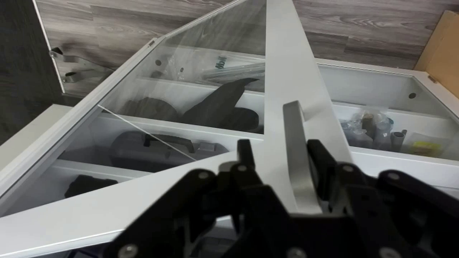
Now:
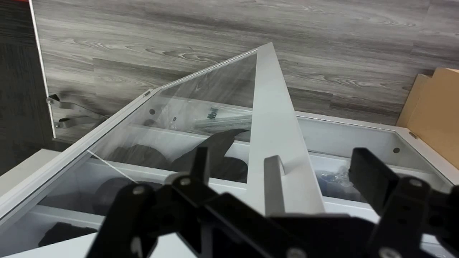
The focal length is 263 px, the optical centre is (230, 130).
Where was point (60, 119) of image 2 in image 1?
[66, 74]
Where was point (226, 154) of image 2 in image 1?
[236, 105]
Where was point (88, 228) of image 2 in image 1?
[109, 180]
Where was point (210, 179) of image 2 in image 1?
[222, 130]
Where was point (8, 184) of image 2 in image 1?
[26, 139]
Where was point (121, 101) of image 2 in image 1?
[125, 52]
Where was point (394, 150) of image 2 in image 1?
[410, 96]
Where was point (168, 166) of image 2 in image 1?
[180, 119]
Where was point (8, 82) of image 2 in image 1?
[8, 36]
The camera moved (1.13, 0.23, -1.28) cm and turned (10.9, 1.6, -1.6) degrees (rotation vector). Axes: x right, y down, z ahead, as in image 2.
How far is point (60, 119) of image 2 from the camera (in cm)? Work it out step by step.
Same point in image 1: (66, 74)
Lens distortion: small
Without the rotation = (66, 74) rotated by (-10.9, -1.6, 1.6) degrees = (61, 120)
Parallax in x = 61 - 60 = 1 px, too small to triangulate
Depth by eye ~ 150.1 cm
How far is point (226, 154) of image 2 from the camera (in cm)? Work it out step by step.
Same point in image 1: (236, 105)
Lens distortion: small
Without the rotation = (236, 105) rotated by (-10.9, -1.6, 1.6) degrees = (229, 155)
Parallax in x = 229 - 226 = 3 px, too small to triangulate
Depth by eye ~ 98.9 cm
